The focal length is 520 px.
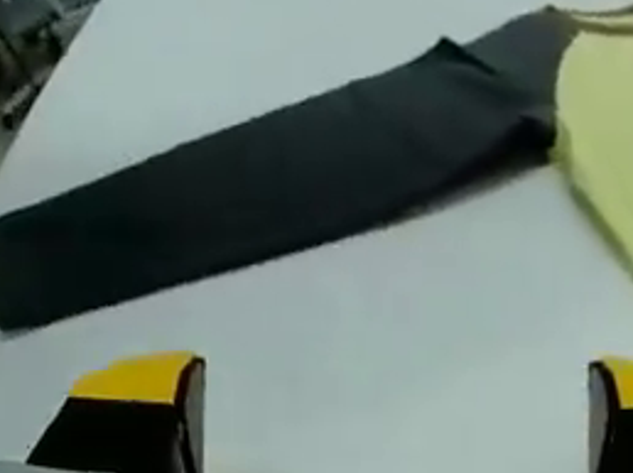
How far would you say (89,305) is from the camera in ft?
0.705

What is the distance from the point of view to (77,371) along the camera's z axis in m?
0.193

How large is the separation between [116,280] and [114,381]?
133 mm

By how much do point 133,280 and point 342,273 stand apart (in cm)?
9.3

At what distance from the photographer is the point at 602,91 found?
0.955ft

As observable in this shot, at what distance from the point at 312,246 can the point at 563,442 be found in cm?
13.4

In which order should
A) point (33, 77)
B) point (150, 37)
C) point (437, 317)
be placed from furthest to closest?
1. point (33, 77)
2. point (150, 37)
3. point (437, 317)

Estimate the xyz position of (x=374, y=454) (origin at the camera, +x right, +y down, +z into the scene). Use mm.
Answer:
(16, 73, 161)

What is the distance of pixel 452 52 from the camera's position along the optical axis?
0.331m

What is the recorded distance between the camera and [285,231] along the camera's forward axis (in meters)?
0.239

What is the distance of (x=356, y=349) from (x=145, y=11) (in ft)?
1.473

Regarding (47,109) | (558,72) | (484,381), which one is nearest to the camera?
(484,381)

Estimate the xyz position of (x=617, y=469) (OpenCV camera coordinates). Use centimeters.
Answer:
(5.2, 4.6, 7.7)

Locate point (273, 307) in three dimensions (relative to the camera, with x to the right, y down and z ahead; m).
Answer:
(-0.018, 0.029, 0.210)

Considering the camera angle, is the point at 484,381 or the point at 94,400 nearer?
the point at 94,400

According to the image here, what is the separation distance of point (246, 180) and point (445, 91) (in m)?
0.132

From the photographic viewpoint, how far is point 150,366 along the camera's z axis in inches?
4.25

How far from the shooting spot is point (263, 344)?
19.8 centimetres

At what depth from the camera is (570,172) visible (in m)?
0.238

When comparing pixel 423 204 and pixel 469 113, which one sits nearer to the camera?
pixel 423 204

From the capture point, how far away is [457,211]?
0.776 feet

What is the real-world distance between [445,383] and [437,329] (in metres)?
0.024
